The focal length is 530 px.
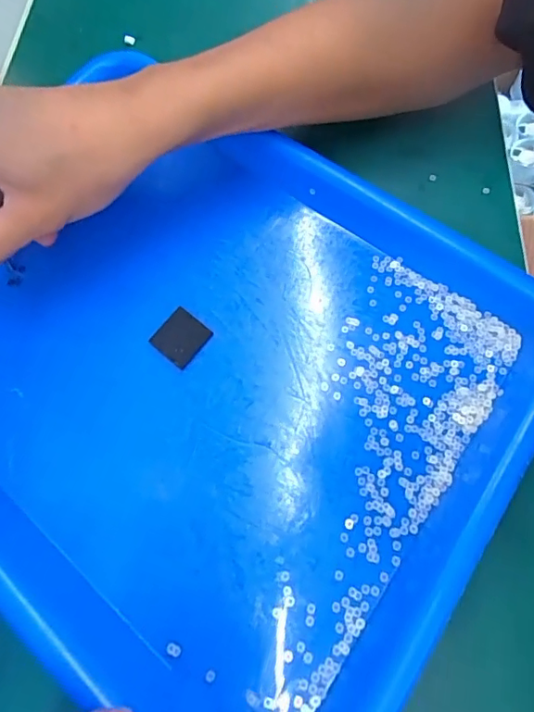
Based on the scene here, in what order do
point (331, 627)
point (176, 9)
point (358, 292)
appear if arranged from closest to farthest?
point (331, 627)
point (358, 292)
point (176, 9)

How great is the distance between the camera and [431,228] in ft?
0.874

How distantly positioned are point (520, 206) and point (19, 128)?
0.743 metres

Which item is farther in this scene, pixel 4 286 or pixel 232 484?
pixel 4 286

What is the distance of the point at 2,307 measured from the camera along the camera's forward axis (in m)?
0.311

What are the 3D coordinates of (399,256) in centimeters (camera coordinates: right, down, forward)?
(7.5, -5.8, 28.7)

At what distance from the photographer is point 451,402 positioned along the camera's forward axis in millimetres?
271

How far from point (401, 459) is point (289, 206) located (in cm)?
14.8

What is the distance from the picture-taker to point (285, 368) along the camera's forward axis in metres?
0.285

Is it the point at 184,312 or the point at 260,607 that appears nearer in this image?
the point at 260,607

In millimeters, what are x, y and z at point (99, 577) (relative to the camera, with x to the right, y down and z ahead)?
(-73, 92, 274)

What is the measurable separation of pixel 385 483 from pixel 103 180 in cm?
19.7

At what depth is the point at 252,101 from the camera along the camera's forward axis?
0.249 meters

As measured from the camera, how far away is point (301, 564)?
0.266 meters

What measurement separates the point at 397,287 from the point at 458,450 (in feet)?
0.281

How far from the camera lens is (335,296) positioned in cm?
28.9

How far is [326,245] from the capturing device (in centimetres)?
29.7

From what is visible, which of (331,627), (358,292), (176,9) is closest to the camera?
(331,627)

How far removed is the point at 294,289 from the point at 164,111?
0.385 feet

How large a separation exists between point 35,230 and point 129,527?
0.146 meters

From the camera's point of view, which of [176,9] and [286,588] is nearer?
[286,588]

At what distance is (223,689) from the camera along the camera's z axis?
262 mm

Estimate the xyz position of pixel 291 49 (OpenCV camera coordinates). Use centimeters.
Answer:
(1.2, -15.5, 23.8)
